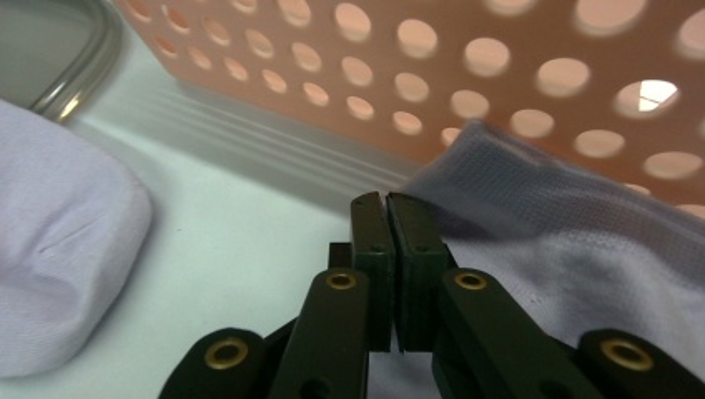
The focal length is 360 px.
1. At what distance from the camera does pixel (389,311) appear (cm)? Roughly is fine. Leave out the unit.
8
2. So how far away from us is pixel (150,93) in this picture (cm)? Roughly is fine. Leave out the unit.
15
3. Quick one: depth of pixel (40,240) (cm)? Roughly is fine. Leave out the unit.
12
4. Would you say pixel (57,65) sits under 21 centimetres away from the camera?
Yes
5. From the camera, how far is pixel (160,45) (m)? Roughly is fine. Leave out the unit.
0.13
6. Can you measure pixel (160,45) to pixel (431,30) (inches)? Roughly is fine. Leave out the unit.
4
